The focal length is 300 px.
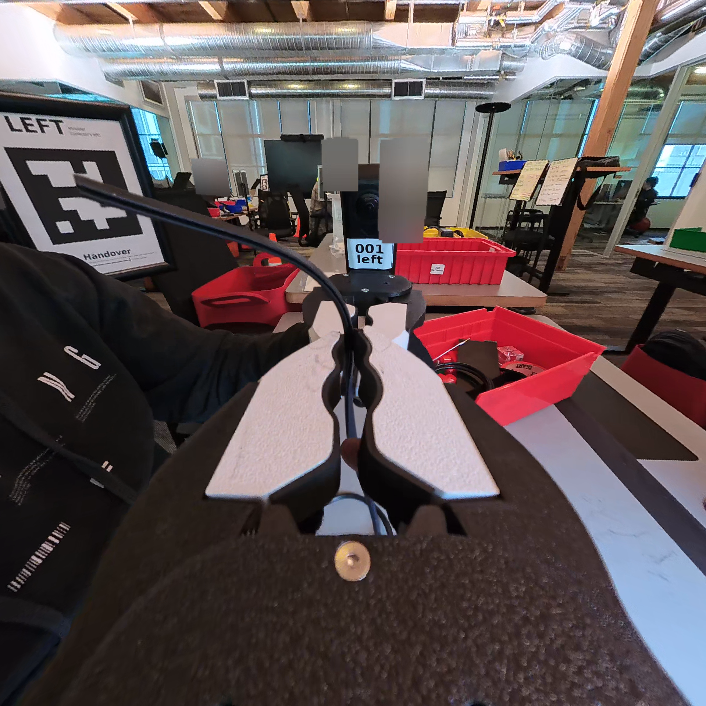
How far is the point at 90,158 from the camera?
0.550 m

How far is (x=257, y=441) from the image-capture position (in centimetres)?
7.5

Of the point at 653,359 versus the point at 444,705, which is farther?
the point at 653,359

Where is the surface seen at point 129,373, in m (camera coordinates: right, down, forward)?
(-0.278, 0.026, 0.369)

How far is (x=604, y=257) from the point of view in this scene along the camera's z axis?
15.956 ft

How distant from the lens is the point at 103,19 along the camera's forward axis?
4.076 meters

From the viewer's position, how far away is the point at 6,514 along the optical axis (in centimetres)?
23.1

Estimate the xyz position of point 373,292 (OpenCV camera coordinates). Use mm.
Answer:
(16, -46, 227)

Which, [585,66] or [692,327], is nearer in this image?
[692,327]

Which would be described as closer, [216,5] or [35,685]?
[35,685]

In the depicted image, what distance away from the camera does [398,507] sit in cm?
7.1

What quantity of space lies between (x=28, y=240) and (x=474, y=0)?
5591mm

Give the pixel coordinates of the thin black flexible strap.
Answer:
(214, 229)

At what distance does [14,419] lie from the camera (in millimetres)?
250

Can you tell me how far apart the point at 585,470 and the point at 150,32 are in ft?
21.321

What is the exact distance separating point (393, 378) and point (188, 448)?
0.198ft

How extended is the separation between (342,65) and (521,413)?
6148 millimetres

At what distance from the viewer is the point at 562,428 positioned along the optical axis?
1.503ft
